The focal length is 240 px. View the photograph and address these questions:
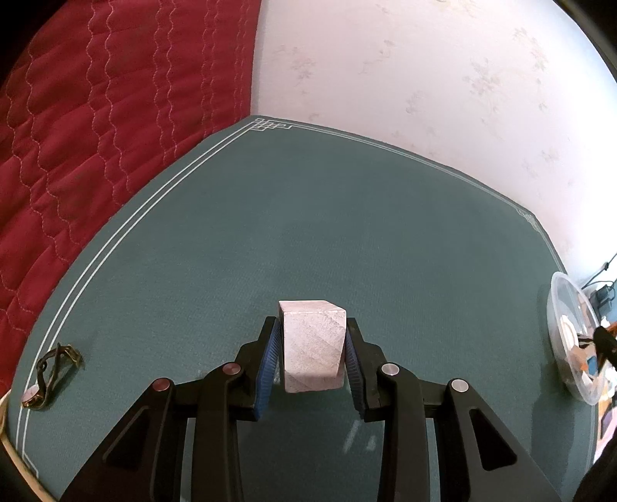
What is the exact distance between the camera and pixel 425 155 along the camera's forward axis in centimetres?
45.3

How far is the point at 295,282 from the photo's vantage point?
0.186 meters

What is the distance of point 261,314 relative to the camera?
0.539ft

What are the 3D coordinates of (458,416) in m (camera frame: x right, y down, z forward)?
(0.044, 0.046, 0.048)

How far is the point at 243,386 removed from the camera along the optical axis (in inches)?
2.78

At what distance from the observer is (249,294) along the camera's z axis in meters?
0.173

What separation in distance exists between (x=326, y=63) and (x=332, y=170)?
305mm

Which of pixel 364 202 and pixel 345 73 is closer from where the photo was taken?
pixel 364 202

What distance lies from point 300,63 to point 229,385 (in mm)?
574

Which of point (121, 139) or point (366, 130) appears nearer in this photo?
point (121, 139)

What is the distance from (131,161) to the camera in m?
0.211

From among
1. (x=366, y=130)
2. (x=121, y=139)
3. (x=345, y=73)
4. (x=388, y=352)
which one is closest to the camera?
(x=388, y=352)

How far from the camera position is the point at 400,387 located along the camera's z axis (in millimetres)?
65

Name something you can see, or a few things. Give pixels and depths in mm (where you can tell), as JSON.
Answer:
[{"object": "red quilted cover", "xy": [96, 135]}, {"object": "wristwatch", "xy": [48, 375]}, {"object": "bowl", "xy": [559, 332]}, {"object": "pale wall", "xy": [424, 77], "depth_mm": 335}, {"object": "pale wooden cube", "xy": [312, 348], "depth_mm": 103}, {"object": "green table mat", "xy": [309, 232], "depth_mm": 226}]

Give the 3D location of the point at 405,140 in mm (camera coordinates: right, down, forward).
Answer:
(213, -268, 448)

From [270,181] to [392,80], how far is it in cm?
36.6

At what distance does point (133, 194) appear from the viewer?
9.12 inches

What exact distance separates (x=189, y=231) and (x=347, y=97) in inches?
17.21
